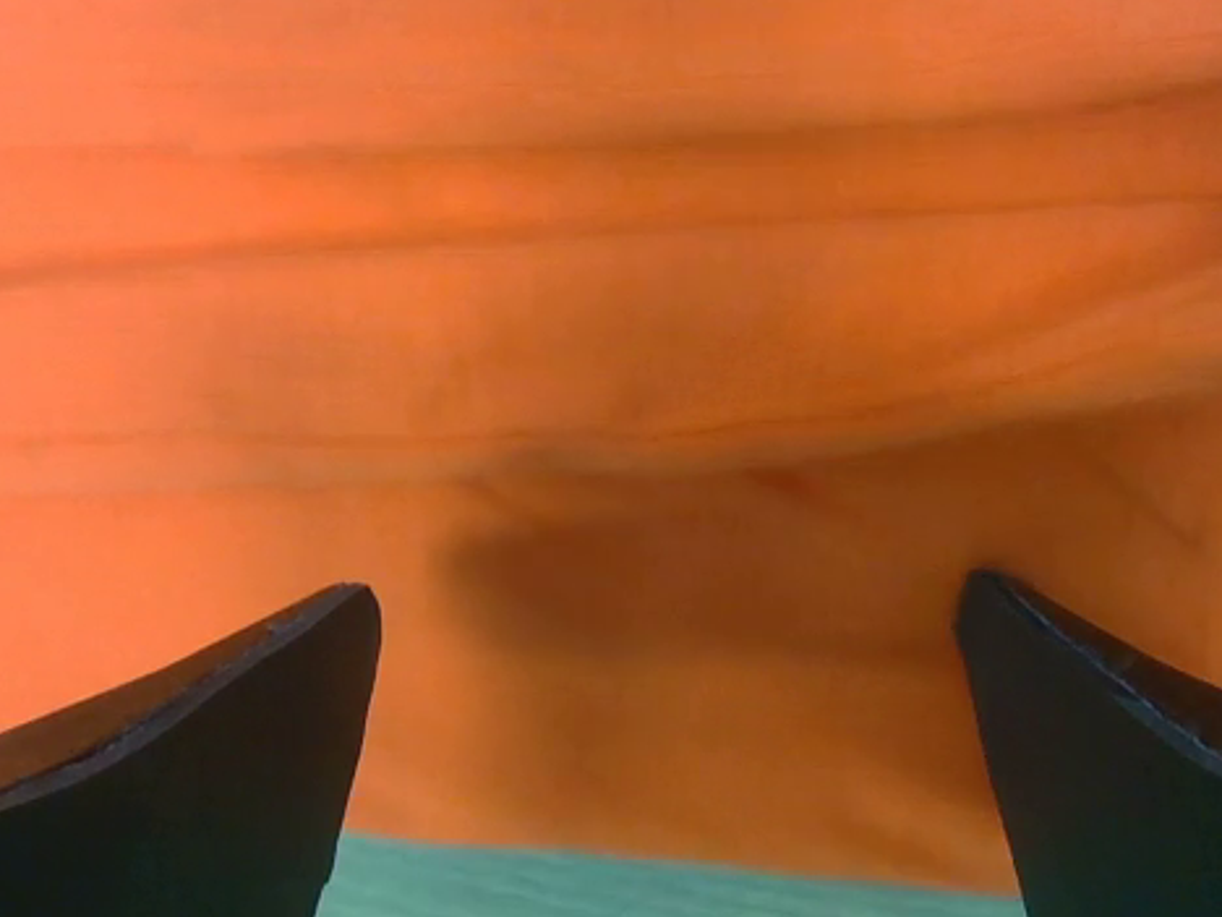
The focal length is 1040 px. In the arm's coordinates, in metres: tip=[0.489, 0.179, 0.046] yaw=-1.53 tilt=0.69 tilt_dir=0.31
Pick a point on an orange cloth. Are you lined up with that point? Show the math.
Orange cloth: pixel (643, 254)
Where the gripper would land if lowered straight down: (692, 573)
Gap right in the picture ≈ -0.005 m
Gap up in the picture ≈ 0.049 m
Picture right, in the arm's axes = (cos(yaw), sin(yaw)) = (cos(-1.53), sin(-1.53)) = (0.041, -0.999)
Picture up, in the arm's axes = (-sin(yaw), cos(yaw)) = (0.999, 0.041)
Move = gap right * picture right + gap up * picture up = -0.005 * (0.041, -0.999) + 0.049 * (0.999, 0.041) = (0.049, 0.007) m
New position = tip + move = (0.489, 0.179) + (0.049, 0.007) = (0.538, 0.186) m
Distance to move = sqrt(0.049^2 + 0.007^2) = 0.049 m
Lined up (within 0.02 m)? 0.049 >= 0.02, so no
